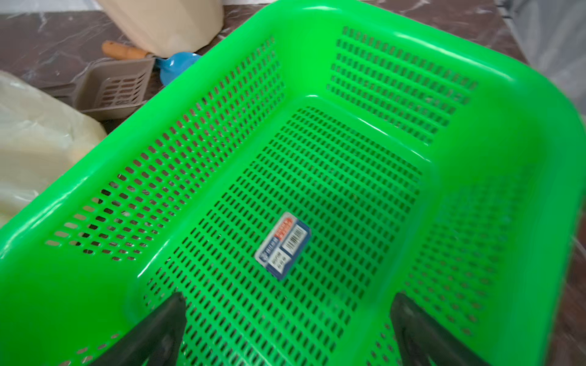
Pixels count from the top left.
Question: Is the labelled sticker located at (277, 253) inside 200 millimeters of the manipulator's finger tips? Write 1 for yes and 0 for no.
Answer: 1

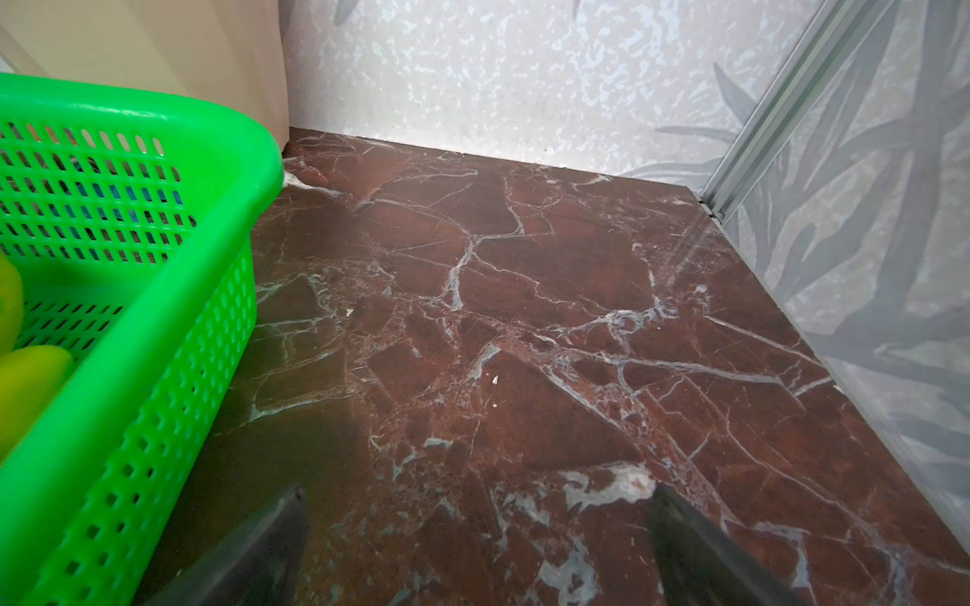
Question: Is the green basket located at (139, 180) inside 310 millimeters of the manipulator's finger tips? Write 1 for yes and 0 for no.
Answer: 1

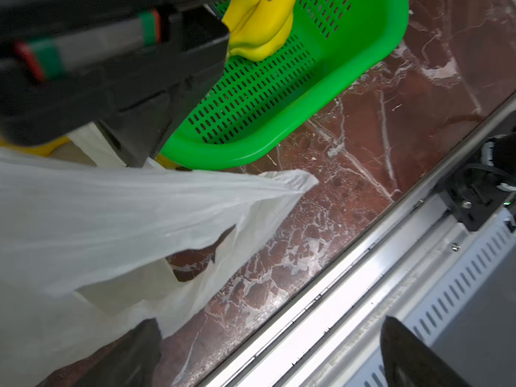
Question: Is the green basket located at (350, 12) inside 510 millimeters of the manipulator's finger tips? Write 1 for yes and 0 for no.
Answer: 1

